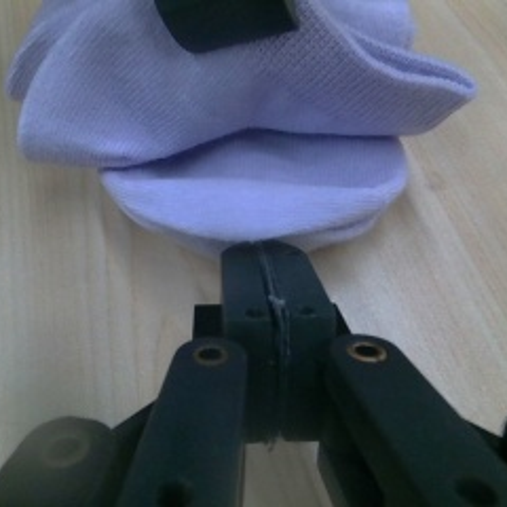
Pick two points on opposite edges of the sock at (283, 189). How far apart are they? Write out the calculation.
Real size ≈ 6.3 cm
Edge pixels: (116, 200), (405, 182)
Size in pixels = √((405 - 116)² + (200 - 182)²) = 290 px
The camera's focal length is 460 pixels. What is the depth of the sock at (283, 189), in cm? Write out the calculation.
Distance = focal length · real size / size in pixels = 460 · 6.3 / 290 = 10.0 cm
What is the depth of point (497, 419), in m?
0.100
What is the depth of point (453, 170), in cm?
12.9
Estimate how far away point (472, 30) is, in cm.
15.3
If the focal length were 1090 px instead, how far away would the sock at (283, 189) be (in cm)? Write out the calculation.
Distance = focal length · real size / size in pixels = 1090 · 6.3 / 290 = 23.7 cm
